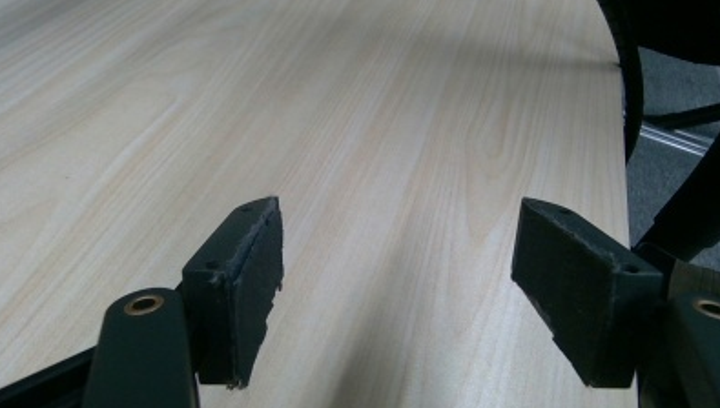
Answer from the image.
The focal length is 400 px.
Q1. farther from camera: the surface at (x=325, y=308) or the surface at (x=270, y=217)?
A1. the surface at (x=325, y=308)

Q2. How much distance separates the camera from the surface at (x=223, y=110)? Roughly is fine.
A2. about 20 cm

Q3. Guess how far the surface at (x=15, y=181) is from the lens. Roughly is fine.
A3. about 17 cm

